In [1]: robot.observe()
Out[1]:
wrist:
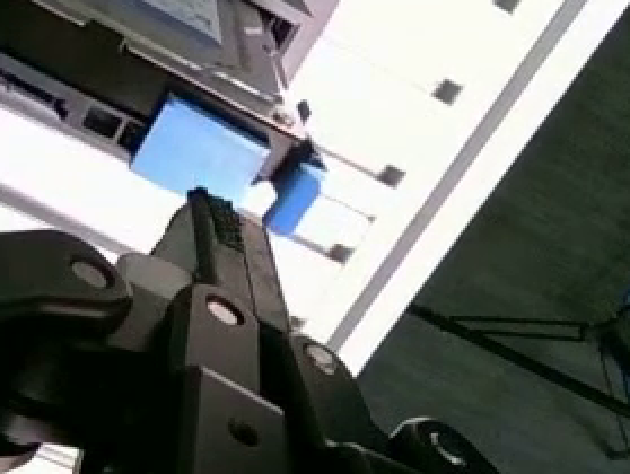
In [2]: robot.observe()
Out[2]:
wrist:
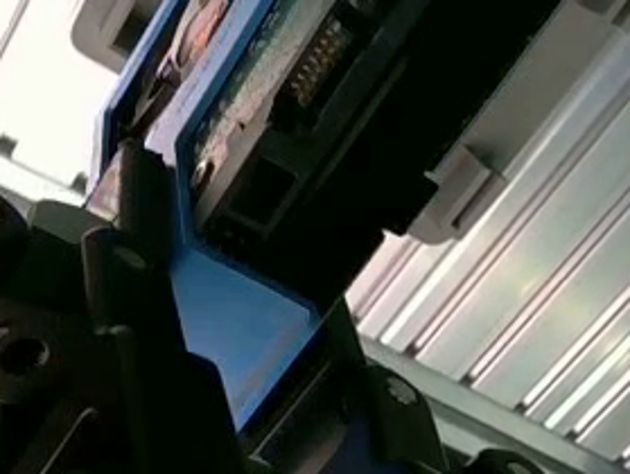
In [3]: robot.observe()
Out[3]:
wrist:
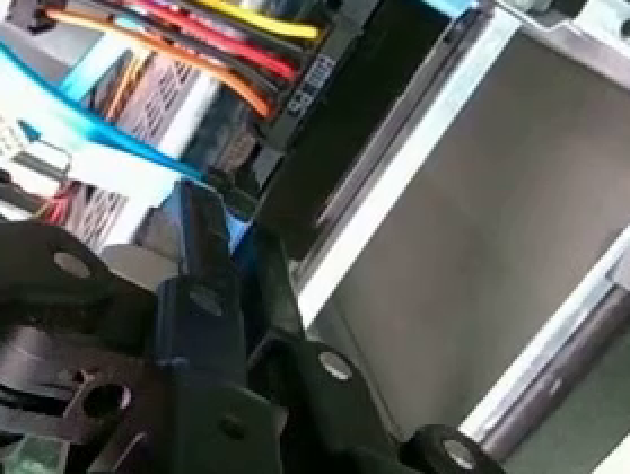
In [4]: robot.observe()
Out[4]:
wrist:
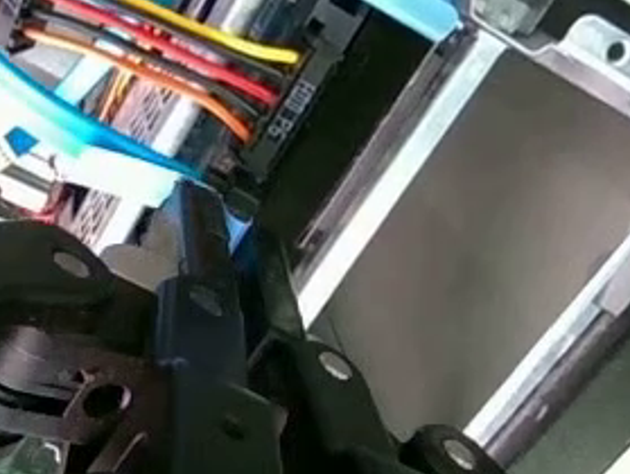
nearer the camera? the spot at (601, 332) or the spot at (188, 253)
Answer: the spot at (188, 253)
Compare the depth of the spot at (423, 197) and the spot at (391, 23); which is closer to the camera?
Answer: the spot at (391, 23)
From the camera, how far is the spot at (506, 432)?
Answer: about 0.18 m
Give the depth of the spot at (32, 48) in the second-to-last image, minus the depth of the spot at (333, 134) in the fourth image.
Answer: 0.13 m
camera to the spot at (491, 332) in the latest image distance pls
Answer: about 0.23 m
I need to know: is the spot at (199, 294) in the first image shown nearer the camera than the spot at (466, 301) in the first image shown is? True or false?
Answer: true
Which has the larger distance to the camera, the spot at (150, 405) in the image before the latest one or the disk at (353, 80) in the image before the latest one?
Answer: the disk at (353, 80) in the image before the latest one
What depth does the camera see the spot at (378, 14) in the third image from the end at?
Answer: about 0.13 m
